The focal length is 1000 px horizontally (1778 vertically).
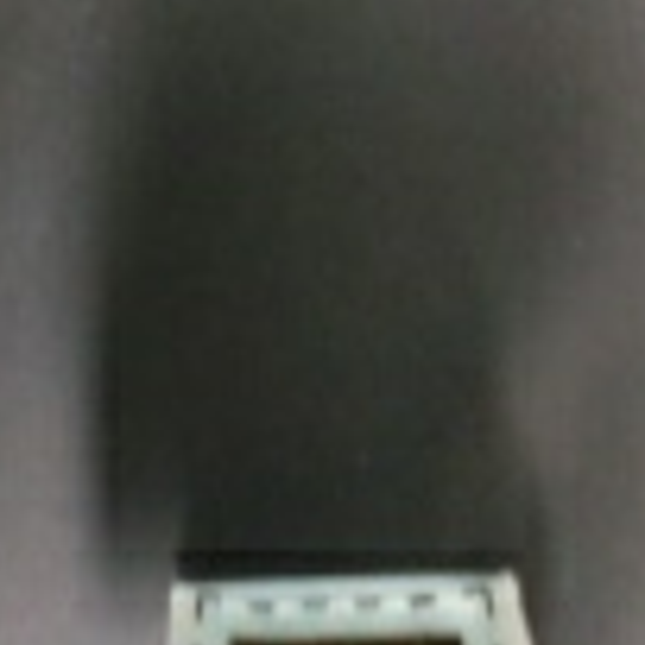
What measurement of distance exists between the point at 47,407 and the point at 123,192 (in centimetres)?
1.3

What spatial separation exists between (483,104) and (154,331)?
0.029 metres

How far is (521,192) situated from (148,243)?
0.100 feet

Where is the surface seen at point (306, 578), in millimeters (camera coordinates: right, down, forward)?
(-1, 13, 88)

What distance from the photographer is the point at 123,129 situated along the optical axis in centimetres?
7.9

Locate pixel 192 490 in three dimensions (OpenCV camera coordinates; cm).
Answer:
(-1.1, 0.8, 8.5)

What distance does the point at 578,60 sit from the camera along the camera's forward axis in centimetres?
8.0

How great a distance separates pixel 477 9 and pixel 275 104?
0.016 metres

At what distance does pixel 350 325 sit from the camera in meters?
0.083

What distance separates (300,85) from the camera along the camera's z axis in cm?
7.9

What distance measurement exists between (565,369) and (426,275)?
0.042ft

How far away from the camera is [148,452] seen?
0.277 feet

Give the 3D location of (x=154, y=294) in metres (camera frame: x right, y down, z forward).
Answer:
(-0.014, -0.001, 0.082)

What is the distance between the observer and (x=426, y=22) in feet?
0.257

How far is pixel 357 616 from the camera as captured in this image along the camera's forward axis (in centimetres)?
8.2

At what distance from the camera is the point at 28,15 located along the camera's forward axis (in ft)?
0.252

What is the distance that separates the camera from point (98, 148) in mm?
79
